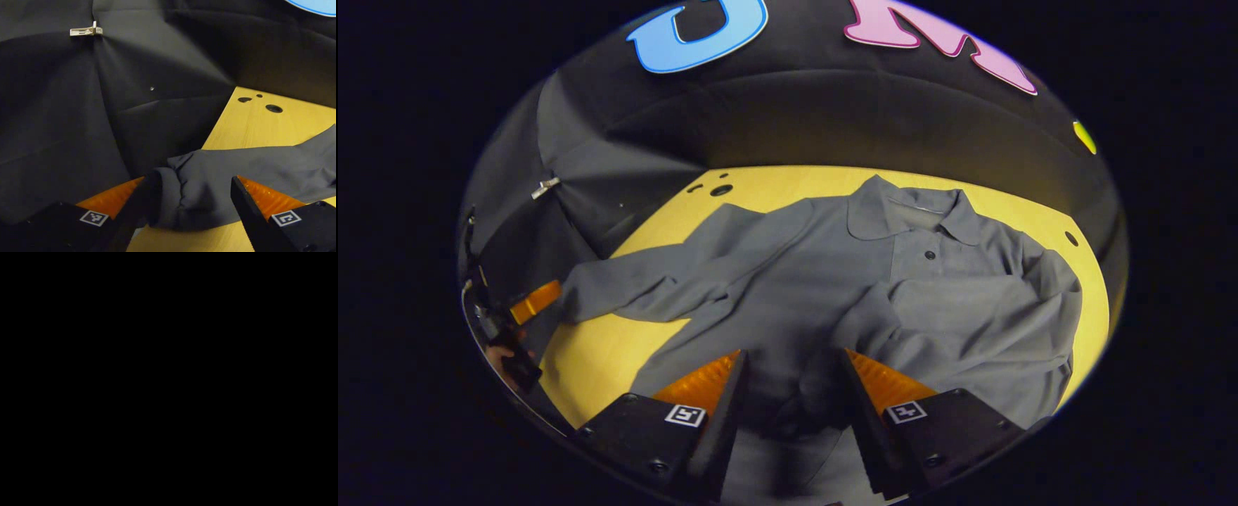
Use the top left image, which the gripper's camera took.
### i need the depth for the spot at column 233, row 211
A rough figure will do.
Depth: 0.17m.

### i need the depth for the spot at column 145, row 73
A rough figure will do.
Depth: 0.49m.

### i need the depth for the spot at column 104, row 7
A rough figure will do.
Depth: 0.34m.

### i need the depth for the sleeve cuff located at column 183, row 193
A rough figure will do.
Depth: 0.19m.

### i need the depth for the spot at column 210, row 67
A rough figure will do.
Depth: 0.52m.

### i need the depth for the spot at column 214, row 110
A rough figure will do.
Depth: 0.61m.

